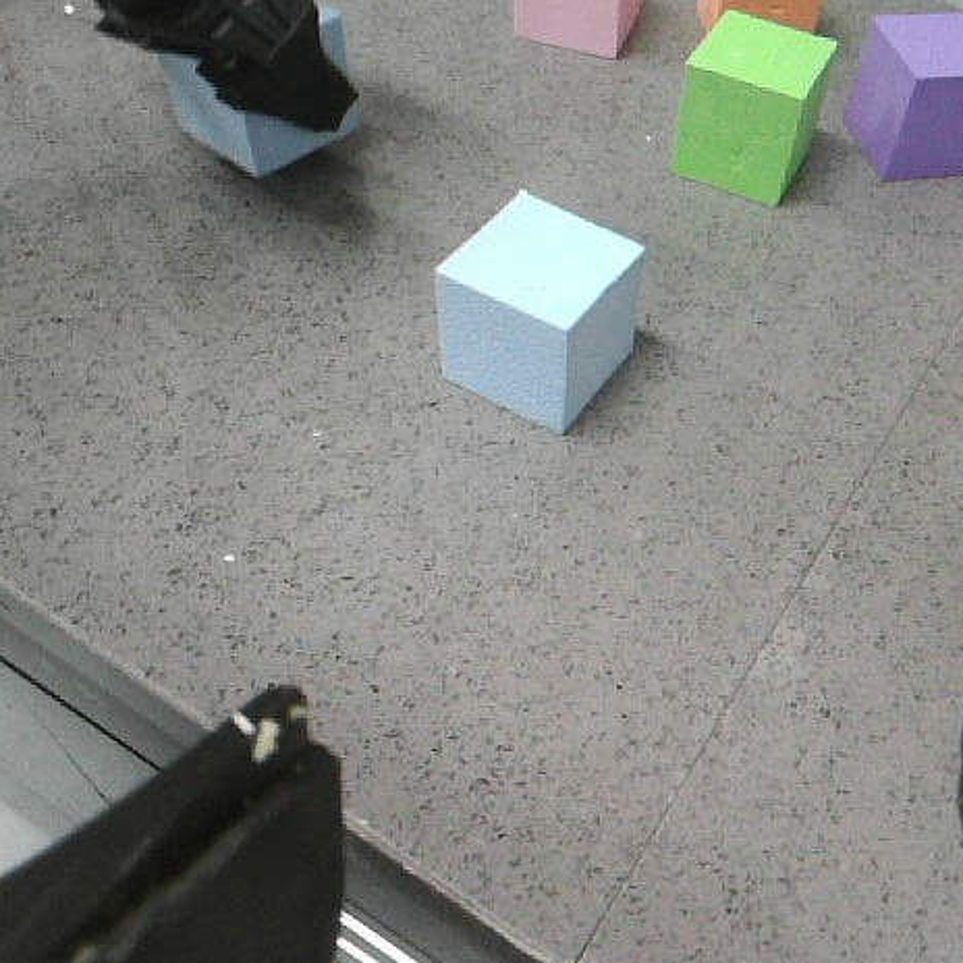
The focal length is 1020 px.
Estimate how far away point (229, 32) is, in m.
0.409
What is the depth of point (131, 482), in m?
0.382
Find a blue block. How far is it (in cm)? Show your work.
Location: (538, 293)
Edges: (490, 399), (578, 219)
Span in pixels = √((578 - 490)² + (399 - 219)²) = 200 px
True span ≈ 8.1 cm
Distance from the camera = focal length · true span / span in pixels = 1020 · 8.1 / 200 = 41.3 cm
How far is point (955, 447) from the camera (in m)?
0.434
